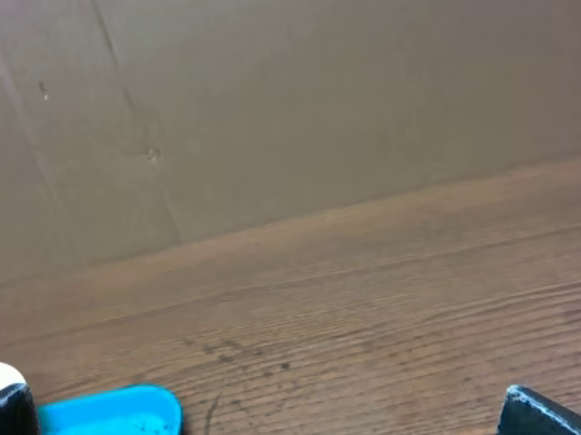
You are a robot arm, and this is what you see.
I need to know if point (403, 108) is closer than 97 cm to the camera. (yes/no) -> yes
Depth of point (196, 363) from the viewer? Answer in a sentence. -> It's 40.6 cm away.
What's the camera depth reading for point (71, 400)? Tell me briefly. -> Depth: 39.9 cm.
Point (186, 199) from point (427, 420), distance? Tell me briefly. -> Roughly 41.7 cm in a straight line.
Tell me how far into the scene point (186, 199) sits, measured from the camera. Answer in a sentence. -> I'd estimate 62.1 cm.
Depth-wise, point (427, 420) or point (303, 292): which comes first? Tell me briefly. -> Going with point (427, 420).
